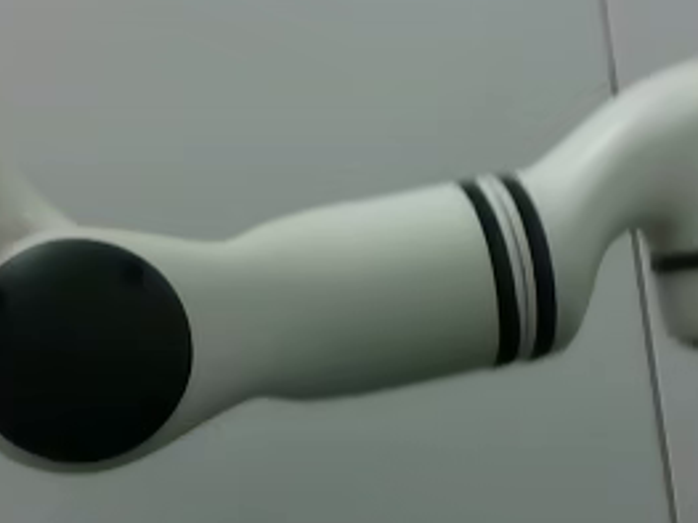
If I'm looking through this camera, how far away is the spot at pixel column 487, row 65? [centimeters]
I'd say 76.3 centimeters.
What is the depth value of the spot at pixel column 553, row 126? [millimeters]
I'd estimate 761 millimeters.
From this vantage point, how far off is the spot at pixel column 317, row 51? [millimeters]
The spot at pixel column 317, row 51 sits about 765 millimeters away.
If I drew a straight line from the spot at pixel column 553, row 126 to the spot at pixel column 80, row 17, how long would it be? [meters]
About 0.227 meters, straight-line.
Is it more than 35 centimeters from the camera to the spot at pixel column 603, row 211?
Yes
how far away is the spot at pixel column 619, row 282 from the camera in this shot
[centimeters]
It's about 75.7 centimeters away.
